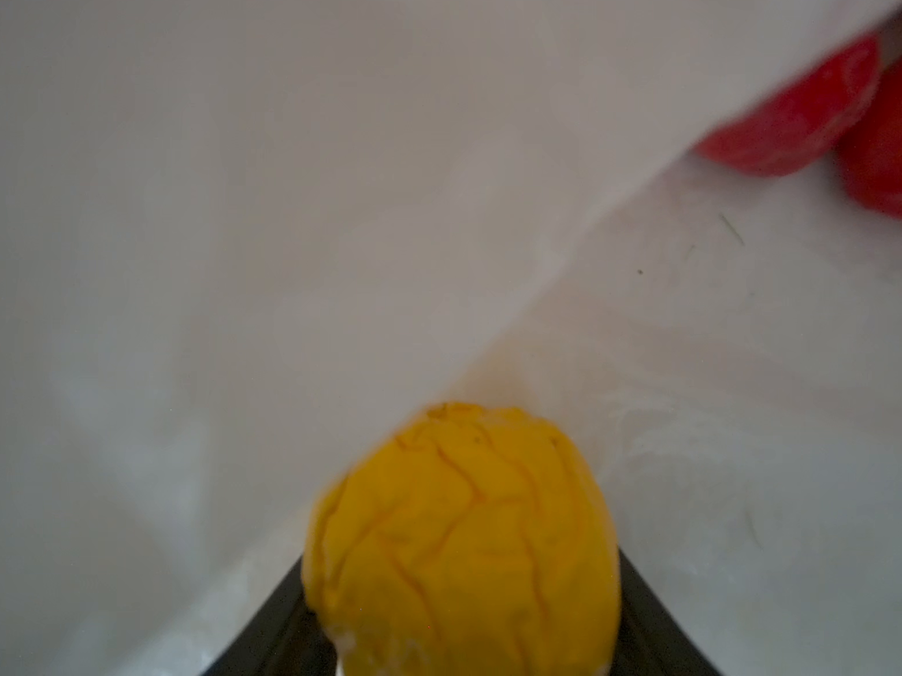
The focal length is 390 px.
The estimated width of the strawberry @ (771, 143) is 1.7cm.
